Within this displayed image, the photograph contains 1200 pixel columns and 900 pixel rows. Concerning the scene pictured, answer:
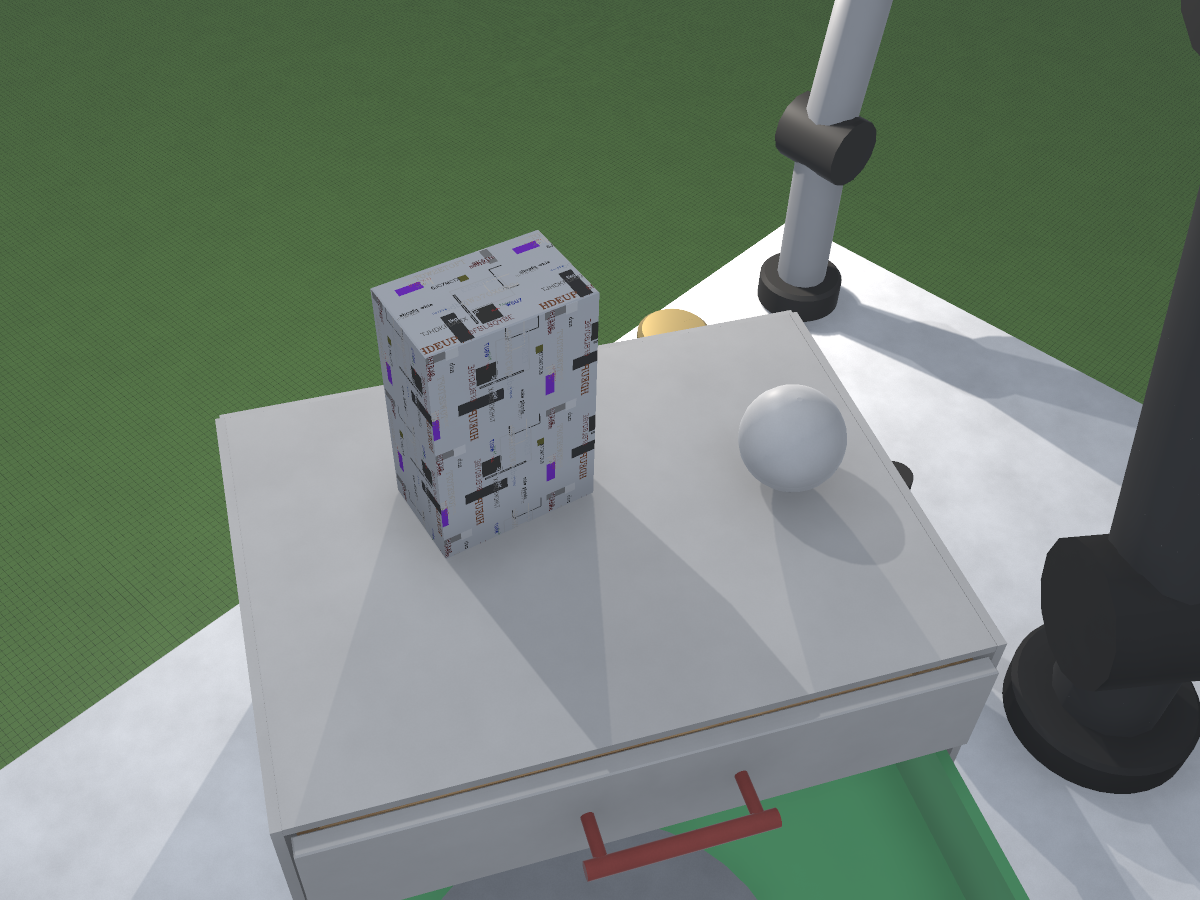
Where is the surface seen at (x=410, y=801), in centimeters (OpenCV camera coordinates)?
(-9.7, 18.0, 63.7)

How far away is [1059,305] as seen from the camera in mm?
2465

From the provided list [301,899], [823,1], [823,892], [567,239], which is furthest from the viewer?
[823,1]

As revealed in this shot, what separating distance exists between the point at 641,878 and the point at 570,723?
0.556 ft

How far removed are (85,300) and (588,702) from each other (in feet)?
6.669

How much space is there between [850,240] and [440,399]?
6.821 feet

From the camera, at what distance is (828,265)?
1327 mm

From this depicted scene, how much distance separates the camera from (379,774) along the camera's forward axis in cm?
64.2

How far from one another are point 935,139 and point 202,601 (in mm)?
1931

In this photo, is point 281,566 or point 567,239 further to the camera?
point 567,239

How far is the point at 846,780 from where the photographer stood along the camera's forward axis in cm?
83.8

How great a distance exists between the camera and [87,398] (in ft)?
7.272

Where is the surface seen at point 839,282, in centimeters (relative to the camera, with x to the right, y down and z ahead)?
(25.2, -17.6, 131.1)

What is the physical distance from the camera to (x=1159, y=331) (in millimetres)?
2418

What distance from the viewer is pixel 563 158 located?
278.0cm

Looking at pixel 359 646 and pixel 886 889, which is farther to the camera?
pixel 886 889

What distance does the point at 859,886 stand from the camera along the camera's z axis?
78.7 cm
